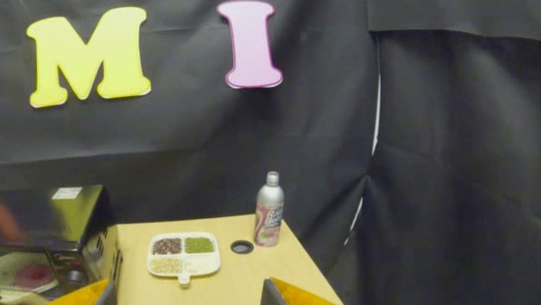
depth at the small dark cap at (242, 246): 25.4 inches
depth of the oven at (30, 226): 12.5 inches
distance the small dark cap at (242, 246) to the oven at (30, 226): 18.2 inches
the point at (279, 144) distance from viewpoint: 33.1 inches
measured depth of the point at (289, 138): 33.4 inches
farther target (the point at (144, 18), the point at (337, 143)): the point at (337, 143)
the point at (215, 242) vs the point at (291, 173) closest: the point at (215, 242)
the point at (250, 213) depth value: 34.1 inches
